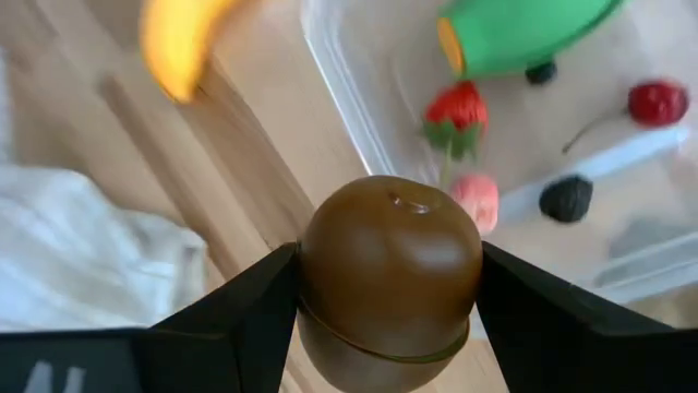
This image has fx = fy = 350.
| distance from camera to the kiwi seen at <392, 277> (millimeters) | 81 |
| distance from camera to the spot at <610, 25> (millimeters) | 176 |
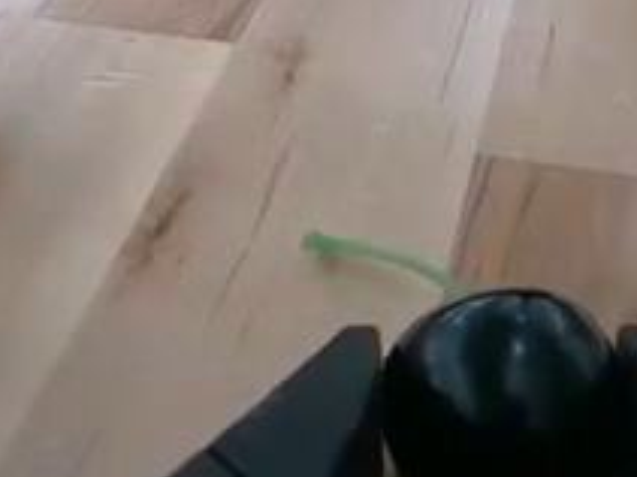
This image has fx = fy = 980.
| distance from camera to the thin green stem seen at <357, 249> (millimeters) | 131 |
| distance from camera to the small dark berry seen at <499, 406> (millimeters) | 93 |
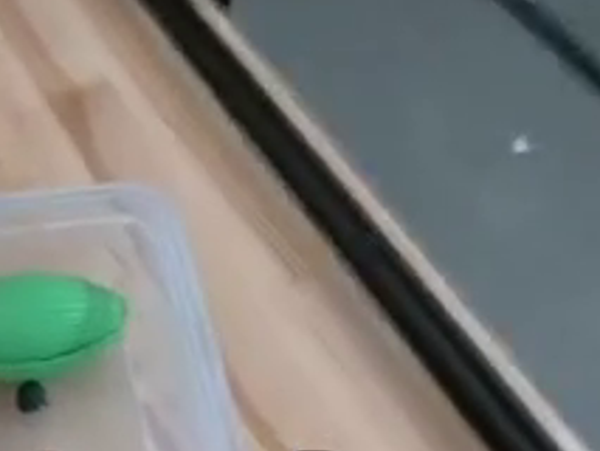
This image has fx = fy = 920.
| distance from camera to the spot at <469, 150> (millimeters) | 1884 |
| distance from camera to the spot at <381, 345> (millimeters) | 479 |
